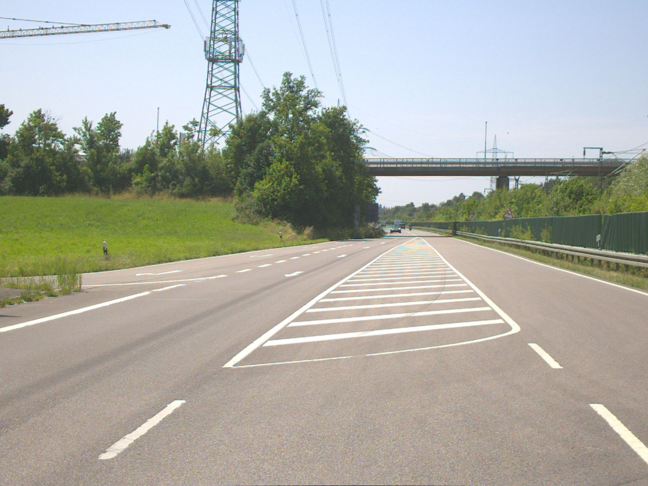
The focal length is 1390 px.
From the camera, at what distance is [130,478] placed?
841cm

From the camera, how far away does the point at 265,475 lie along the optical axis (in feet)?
27.9

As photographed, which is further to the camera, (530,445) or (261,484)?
(530,445)

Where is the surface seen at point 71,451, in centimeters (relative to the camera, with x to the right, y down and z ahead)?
(-171, 141, 944)

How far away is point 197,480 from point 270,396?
12.7ft

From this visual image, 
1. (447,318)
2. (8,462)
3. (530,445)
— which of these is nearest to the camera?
(8,462)

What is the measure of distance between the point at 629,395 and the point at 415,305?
43.8 ft

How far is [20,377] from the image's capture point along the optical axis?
13728mm

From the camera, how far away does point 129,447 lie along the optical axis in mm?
9596

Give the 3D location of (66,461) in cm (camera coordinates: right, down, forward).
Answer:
(-169, 142, 911)

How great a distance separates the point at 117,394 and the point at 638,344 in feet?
26.0

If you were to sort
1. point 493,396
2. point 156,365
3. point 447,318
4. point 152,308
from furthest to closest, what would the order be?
1. point 152,308
2. point 447,318
3. point 156,365
4. point 493,396

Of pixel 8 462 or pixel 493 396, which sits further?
pixel 493 396

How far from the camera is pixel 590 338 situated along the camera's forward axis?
18614 millimetres

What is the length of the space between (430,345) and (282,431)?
7.30m

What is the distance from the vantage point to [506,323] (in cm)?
2117

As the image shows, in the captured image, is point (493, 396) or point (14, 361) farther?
point (14, 361)

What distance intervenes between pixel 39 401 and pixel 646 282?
25.3 m

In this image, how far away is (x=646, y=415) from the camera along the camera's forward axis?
11169 mm

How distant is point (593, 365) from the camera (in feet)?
49.4

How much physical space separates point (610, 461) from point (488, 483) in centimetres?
117

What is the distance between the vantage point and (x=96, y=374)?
560 inches

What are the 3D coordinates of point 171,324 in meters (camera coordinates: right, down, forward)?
(-2.27, 1.21, 20.73)
